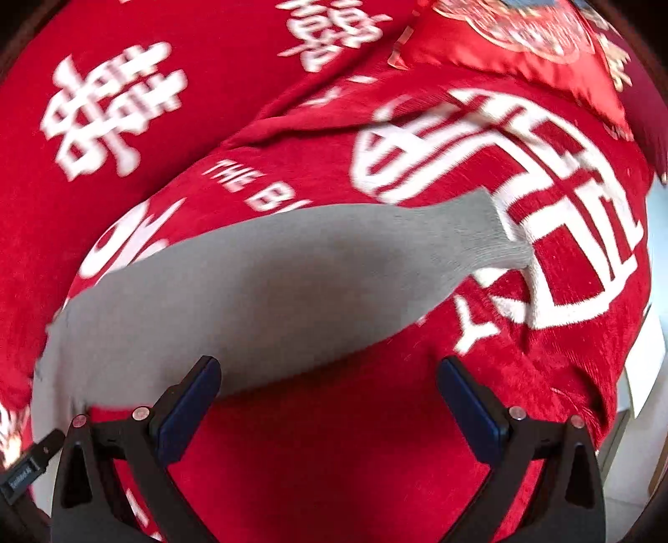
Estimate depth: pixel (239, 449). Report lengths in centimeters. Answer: 11.8 centimeters
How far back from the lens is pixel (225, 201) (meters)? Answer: 0.232 meters
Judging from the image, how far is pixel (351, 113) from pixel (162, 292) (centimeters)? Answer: 25.0 centimeters
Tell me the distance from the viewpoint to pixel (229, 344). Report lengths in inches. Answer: 5.9 inches
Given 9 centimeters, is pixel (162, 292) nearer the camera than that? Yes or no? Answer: no
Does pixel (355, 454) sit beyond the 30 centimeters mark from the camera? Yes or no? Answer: no
